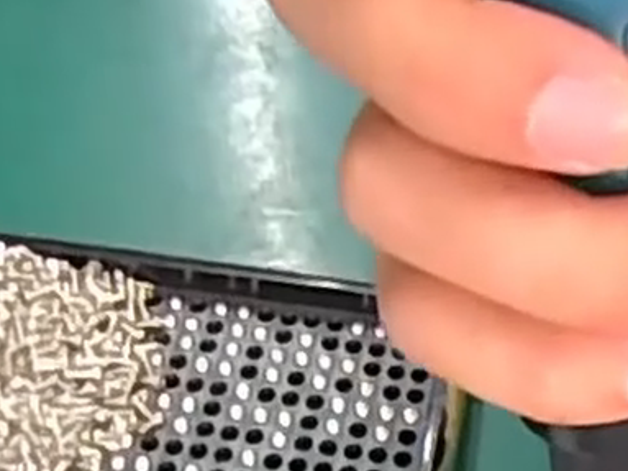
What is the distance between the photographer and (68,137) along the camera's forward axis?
0.395 m

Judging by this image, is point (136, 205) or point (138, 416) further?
point (136, 205)

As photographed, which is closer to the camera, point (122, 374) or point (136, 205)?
point (122, 374)

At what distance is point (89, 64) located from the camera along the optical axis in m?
0.415

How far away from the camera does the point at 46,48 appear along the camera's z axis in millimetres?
423

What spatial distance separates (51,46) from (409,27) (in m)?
0.302

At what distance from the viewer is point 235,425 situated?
0.304 metres

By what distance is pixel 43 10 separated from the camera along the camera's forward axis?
0.435 meters

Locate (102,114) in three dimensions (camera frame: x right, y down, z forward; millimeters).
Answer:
(-65, -37, 400)

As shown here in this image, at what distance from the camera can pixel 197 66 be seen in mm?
411

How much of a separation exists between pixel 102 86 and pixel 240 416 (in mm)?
145

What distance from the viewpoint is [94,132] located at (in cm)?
39.5

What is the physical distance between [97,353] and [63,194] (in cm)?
7.4

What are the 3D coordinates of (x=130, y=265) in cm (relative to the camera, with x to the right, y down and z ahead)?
(-4.8, 0.8, 33.3)

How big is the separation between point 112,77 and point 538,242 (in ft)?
0.927

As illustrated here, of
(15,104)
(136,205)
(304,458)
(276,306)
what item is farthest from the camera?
(15,104)

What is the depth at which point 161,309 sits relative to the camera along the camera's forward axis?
1.079ft

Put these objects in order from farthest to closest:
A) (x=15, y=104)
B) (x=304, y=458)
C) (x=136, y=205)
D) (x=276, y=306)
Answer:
(x=15, y=104)
(x=136, y=205)
(x=276, y=306)
(x=304, y=458)

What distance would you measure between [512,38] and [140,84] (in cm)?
28.2

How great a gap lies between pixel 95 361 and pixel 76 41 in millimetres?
144

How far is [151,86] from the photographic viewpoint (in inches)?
16.01

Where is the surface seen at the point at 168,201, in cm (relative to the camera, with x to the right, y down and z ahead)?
(-4.2, -1.0, 37.0)
